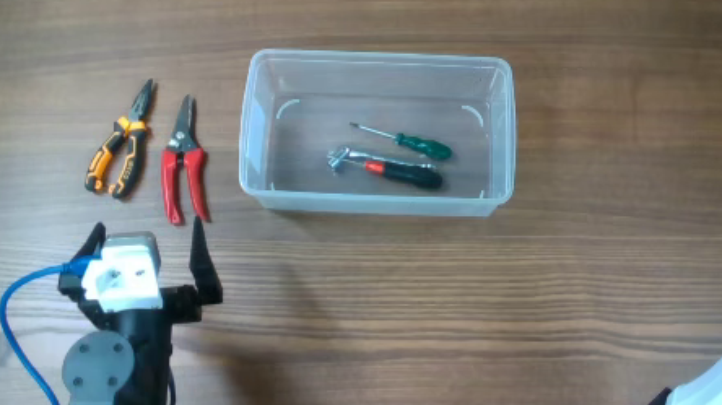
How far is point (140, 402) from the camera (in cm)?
61.6
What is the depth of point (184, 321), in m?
0.73
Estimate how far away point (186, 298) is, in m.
0.69
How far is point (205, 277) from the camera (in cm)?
71.5
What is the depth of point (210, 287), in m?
0.72
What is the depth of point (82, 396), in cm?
57.0
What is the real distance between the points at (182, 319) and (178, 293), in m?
0.05
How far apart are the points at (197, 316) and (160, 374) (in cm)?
7.7
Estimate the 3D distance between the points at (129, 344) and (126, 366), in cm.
1.9
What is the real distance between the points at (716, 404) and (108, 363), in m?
0.50
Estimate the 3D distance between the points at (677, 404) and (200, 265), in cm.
45.9
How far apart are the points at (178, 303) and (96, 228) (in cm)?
12.6
